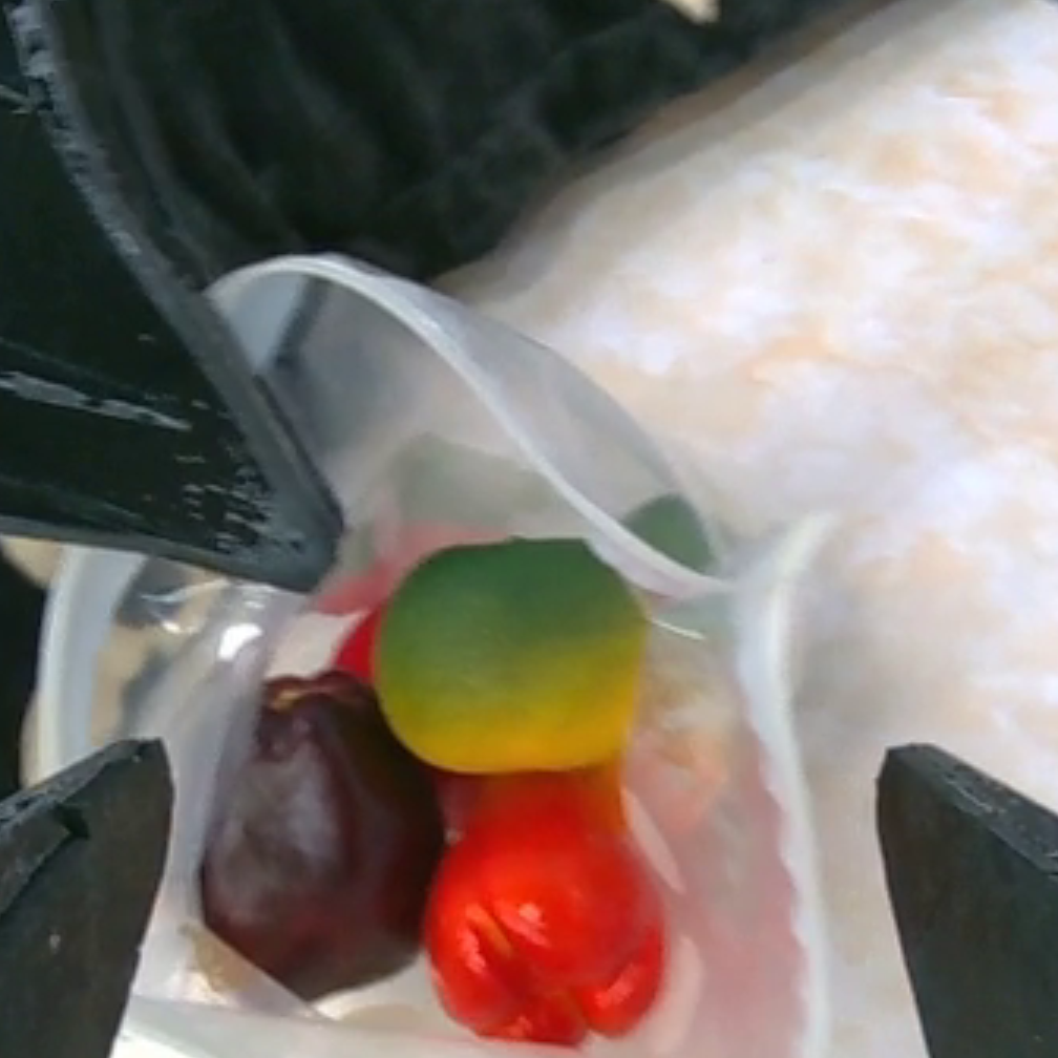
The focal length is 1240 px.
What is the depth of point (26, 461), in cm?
18.1
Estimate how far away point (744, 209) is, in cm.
52.2
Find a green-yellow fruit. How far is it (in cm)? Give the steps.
Location: (511, 637)
Endpoints: (376, 656), (640, 656)
Size in pixels = 640 − 376 = 264 px
Physical size ≈ 6.7 cm
Depth = focal length × physical size / size in pixels = 1240 × 6.7 / 264 = 31.5 cm
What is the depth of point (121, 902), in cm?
13.0
